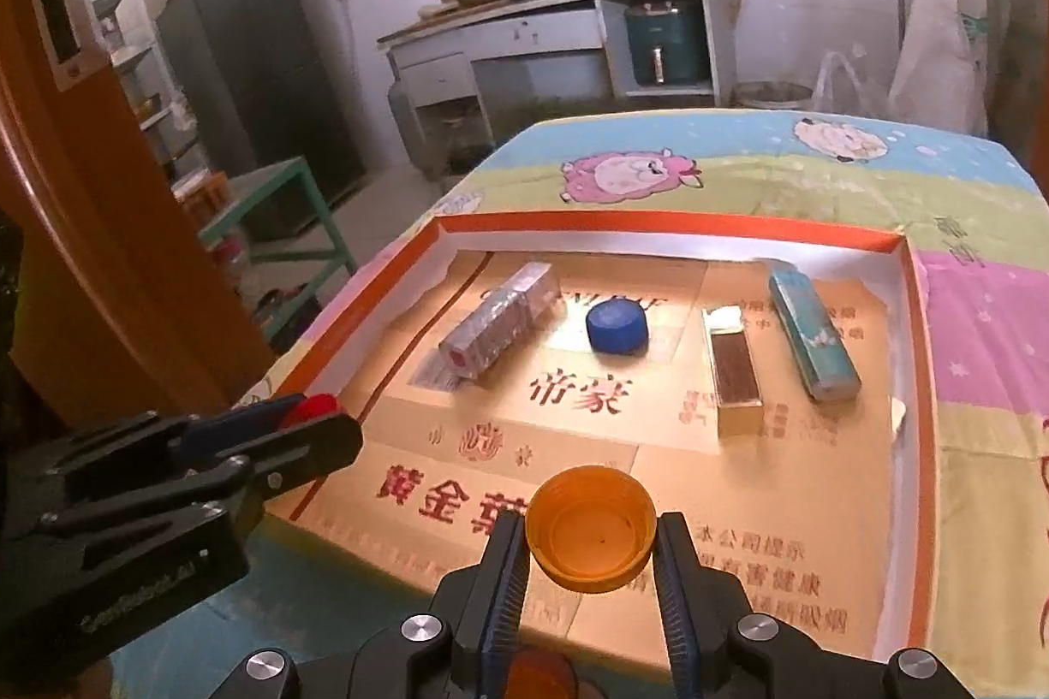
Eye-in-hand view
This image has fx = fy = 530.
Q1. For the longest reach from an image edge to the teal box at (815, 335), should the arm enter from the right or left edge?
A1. left

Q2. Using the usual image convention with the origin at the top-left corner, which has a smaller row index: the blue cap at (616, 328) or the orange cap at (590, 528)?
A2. the blue cap

